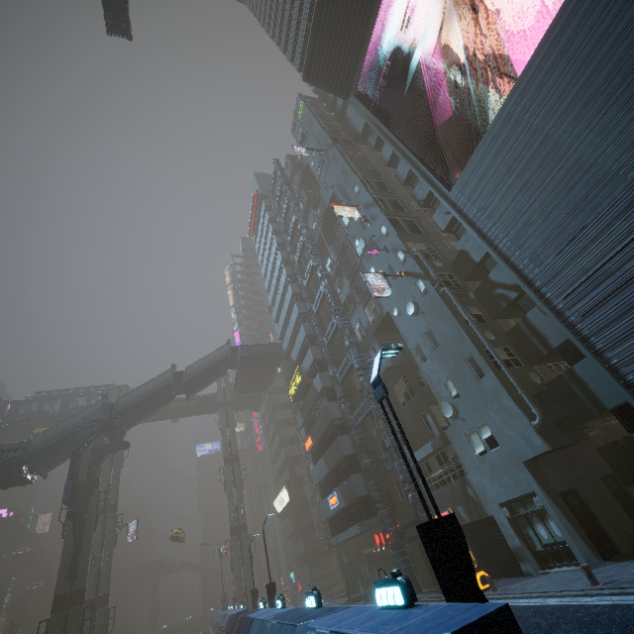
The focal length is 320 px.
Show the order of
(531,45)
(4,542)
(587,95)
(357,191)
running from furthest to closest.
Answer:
(4,542) → (531,45) → (357,191) → (587,95)

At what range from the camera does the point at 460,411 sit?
1769cm

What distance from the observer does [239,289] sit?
7306 centimetres

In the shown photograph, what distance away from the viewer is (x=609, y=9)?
972 cm

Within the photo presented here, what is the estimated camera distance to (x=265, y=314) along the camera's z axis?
67188 mm

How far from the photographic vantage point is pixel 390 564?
2533 centimetres

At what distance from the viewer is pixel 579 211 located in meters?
10.7

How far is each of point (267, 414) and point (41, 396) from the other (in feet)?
116

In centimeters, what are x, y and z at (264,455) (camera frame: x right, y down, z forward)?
(-1265, 3300, 7569)

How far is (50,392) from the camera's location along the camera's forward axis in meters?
49.8

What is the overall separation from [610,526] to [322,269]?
24.8 m

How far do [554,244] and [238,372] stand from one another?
40.3 metres

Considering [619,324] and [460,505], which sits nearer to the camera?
[619,324]

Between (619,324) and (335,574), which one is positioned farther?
(335,574)

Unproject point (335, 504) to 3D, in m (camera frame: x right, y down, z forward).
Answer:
(1.53, 15.67, 26.47)

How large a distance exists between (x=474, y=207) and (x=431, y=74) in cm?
3495

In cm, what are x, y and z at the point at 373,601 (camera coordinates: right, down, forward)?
(407, 2037, 2267)

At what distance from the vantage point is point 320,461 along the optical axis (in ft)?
96.9

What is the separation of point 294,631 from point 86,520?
108ft

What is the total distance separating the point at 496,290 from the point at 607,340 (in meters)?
7.23

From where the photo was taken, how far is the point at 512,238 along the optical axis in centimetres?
1289

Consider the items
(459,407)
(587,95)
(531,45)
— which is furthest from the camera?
(531,45)

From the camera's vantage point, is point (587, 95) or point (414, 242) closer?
point (587, 95)
